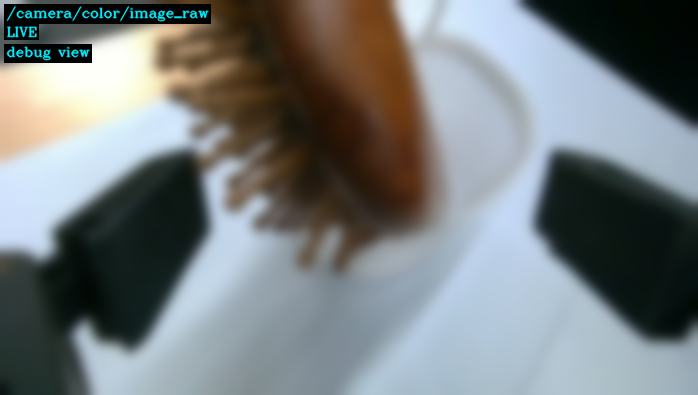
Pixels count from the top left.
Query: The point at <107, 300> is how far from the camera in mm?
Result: 61 mm.
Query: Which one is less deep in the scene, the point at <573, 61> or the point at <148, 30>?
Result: The point at <148, 30>.
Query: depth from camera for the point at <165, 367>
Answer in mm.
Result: 175 mm.
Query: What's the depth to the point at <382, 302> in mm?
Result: 218 mm.
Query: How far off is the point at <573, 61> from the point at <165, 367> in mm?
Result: 491 mm.
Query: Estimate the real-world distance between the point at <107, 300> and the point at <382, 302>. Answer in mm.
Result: 175 mm.
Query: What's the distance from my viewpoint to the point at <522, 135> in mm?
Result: 191 mm.
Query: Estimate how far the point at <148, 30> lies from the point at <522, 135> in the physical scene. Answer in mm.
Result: 308 mm.
